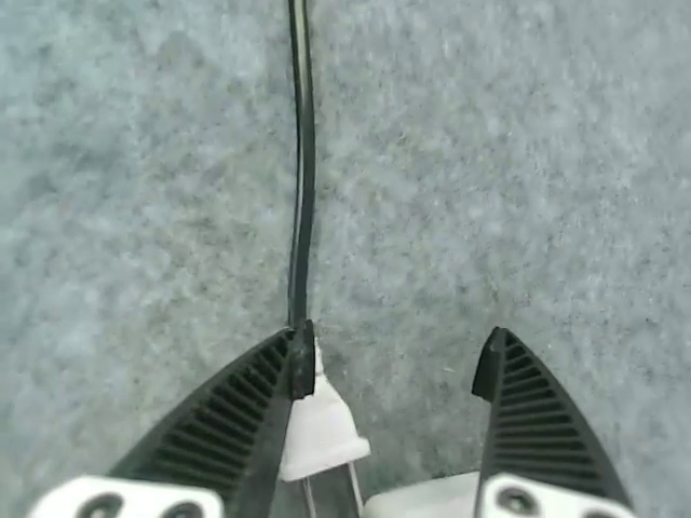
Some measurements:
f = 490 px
> I'm trying to figure out if the white plug @ (319,425) or the point at (474,64) is closer to the camera. Which?
The white plug @ (319,425)
> I'm trying to figure out if the point at (258,206) or the point at (517,448) is closer to the camera. Which?
The point at (517,448)
> I'm trying to figure out if the point at (82,382) or the point at (656,449) is closer to the camera. Which?
The point at (82,382)
> Kindly provide the distance between the point at (258,206) and the white plug @ (319,425).
Approx. 6.3 cm
> What's the range from the camera to the point at (279,345)?
Approx. 11.6 cm
> So how far is the point at (27,448) from the point at (656,449)?
Approx. 20.0 cm
> Distance of the point at (27,448) from the lens?
Approx. 12.1 cm
> Please estimate how far the point at (517,448) lies from the point at (279,345).
Approx. 5.6 cm
